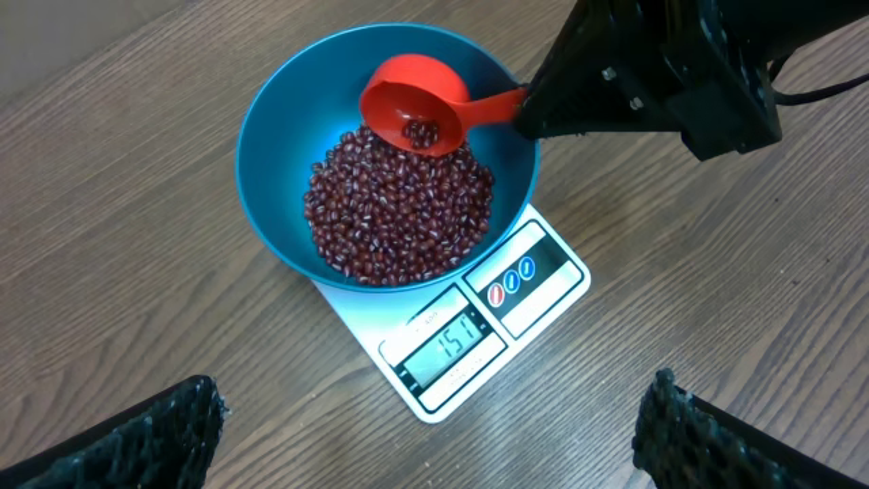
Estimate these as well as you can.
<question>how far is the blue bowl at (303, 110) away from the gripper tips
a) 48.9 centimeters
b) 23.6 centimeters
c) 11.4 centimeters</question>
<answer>b</answer>
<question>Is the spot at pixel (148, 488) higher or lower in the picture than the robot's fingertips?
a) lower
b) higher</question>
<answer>a</answer>
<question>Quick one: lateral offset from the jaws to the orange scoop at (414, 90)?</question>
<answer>left 1.1 centimeters</answer>
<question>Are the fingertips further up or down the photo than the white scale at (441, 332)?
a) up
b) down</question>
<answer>b</answer>
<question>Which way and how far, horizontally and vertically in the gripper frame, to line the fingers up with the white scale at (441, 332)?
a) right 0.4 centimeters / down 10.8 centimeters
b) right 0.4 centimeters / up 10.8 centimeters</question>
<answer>a</answer>
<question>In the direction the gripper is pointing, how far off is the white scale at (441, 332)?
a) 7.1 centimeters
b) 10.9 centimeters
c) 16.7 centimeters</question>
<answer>c</answer>
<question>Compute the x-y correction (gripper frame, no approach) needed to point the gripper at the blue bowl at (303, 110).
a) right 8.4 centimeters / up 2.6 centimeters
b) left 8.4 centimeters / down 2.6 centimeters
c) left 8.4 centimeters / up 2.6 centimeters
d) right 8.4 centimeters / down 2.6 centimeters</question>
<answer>c</answer>
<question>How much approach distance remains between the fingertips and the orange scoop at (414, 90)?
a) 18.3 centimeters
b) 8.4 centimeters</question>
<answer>a</answer>
